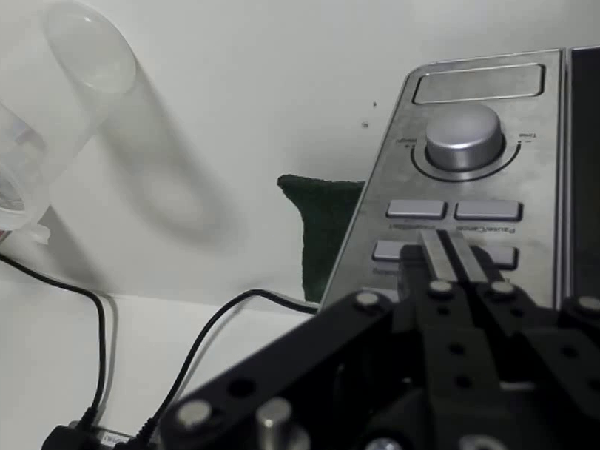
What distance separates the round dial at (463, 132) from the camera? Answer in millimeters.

about 206 mm

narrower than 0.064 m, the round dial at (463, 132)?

yes

